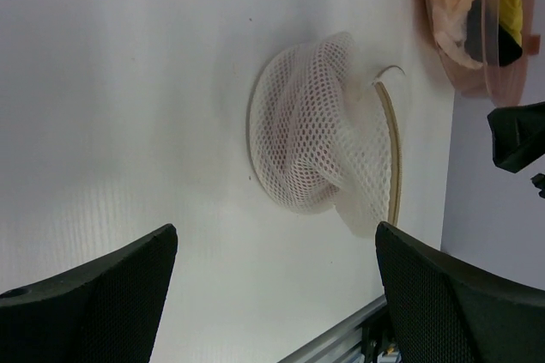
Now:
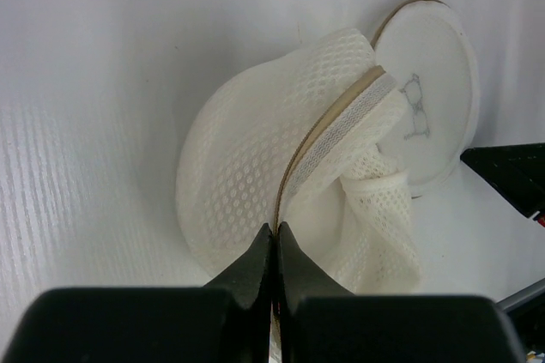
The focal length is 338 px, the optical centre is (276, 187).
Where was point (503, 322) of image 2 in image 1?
on the gripper
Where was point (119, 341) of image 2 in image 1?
on the gripper
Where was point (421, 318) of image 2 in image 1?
on the gripper
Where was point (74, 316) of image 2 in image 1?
on the gripper
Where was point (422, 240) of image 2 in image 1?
[318, 248]
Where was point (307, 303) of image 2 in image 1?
on the gripper
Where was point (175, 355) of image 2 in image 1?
on the gripper
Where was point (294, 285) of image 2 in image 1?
on the gripper
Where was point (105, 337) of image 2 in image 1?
on the gripper
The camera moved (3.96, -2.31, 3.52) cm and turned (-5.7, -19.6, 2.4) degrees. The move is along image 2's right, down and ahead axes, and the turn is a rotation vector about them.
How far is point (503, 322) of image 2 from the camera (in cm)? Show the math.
In image 1: it moves with the camera, so can't triangulate
Estimated depth: about 3.2 cm
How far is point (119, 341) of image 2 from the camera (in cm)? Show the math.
In image 1: it moves with the camera, so can't triangulate
Estimated depth: about 3.1 cm
